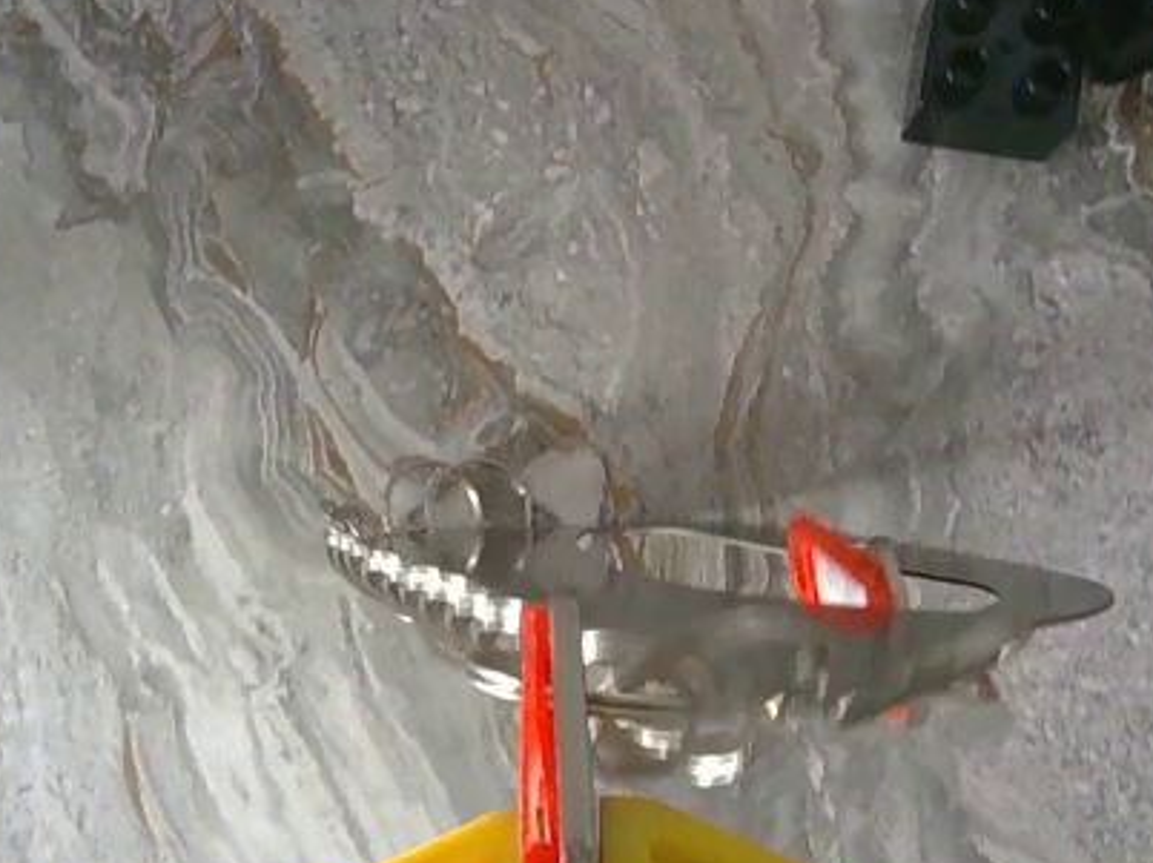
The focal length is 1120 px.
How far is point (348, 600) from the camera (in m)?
0.242
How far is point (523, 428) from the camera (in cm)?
24.4
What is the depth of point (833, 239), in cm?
24.4
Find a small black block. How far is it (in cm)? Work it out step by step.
Position in the image: (996, 87)
Endpoints: (918, 53), (1080, 77)
Apparent size = sqrt((1080 - 918)^2 + (77 - 53)^2) = 164 px
Physical size: about 3.2 cm
Depth = focal length * physical size / apparent size = 1120 * 3.2 / 164 = 21.9 cm
